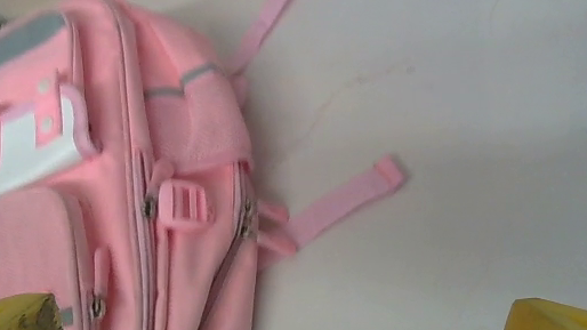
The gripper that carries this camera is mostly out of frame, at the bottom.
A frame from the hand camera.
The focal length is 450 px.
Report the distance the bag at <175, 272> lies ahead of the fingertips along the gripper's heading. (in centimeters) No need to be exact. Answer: around 15 cm
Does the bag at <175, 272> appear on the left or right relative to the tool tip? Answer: left
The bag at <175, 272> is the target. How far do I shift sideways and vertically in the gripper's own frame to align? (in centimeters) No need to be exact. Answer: left by 6 cm, down by 11 cm
